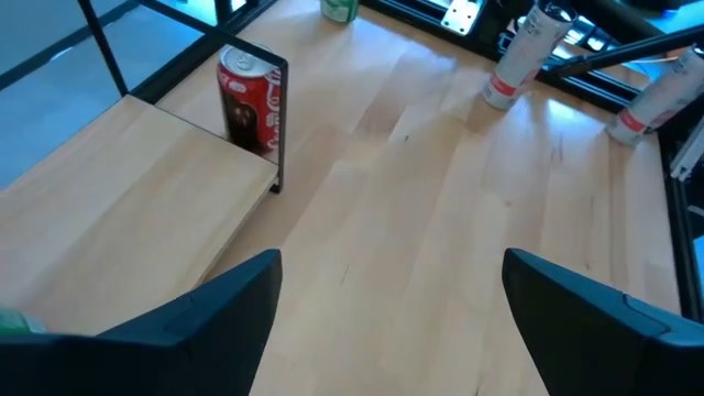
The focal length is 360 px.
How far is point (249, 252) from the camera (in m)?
0.377
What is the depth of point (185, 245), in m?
0.323
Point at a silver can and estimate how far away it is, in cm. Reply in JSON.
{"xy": [675, 88], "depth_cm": 50.3}
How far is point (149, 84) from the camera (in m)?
0.444
